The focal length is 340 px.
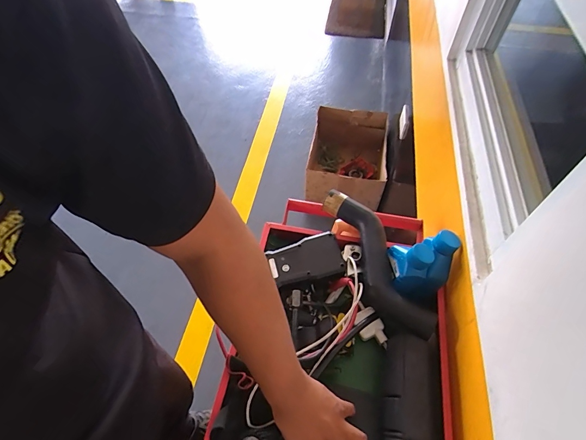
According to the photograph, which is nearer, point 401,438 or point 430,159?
point 401,438

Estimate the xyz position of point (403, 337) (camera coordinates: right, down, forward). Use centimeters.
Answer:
(17.8, 18.8, 55.0)

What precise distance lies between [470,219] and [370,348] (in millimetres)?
275

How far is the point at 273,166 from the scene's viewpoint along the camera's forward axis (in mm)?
2040

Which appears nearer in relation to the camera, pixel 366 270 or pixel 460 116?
pixel 366 270

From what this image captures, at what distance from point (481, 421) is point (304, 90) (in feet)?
6.697

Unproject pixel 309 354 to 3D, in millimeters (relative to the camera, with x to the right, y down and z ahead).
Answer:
(26, 206, 527)

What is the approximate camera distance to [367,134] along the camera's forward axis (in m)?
1.722

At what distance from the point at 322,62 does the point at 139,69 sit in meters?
2.494

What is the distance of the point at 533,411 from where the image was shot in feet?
1.248

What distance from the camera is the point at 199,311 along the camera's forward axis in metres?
1.207

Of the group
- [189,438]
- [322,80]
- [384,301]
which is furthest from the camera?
[322,80]

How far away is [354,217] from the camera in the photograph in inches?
25.60

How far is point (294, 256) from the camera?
2.011 ft

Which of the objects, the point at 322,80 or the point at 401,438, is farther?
the point at 322,80

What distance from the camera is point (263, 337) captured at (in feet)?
1.211

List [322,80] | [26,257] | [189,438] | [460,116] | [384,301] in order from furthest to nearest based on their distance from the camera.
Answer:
[322,80] → [189,438] → [460,116] → [384,301] → [26,257]

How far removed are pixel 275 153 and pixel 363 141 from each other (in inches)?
21.77

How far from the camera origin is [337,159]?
1.779 meters

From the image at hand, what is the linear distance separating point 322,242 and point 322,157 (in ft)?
4.010

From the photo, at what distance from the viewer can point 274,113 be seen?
79.98 inches

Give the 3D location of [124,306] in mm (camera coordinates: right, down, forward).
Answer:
(-216, 111, 441)

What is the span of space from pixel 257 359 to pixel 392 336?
279 mm
